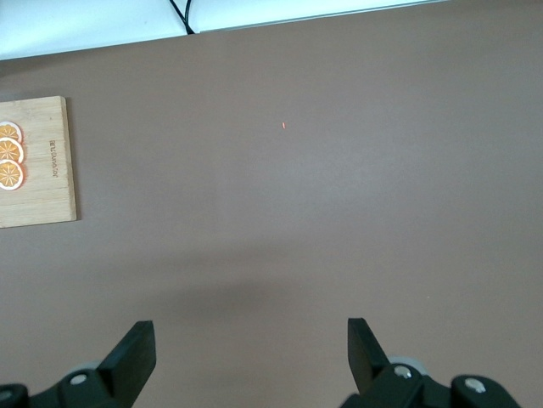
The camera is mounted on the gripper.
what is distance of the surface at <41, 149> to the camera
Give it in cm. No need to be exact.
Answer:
62 cm.
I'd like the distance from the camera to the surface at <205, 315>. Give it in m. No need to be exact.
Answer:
0.62 m.
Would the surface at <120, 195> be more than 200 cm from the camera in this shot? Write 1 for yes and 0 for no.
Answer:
0
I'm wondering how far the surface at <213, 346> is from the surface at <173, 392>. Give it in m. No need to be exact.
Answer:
0.12 m.
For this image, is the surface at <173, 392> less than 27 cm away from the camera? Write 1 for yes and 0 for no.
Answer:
0
